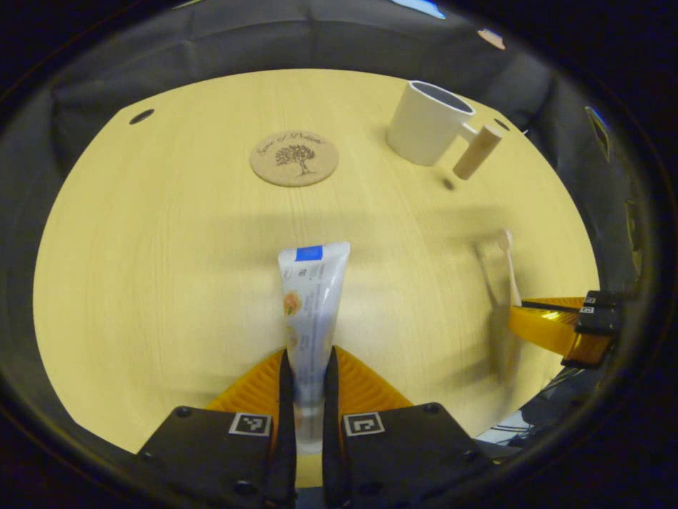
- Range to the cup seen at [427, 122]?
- 0.190 meters.
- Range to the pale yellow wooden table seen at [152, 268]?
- 0.159 meters.
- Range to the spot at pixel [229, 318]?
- 0.158 meters.
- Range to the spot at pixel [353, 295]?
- 0.183 meters.
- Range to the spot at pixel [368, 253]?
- 0.198 meters.
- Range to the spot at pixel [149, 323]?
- 0.141 meters.
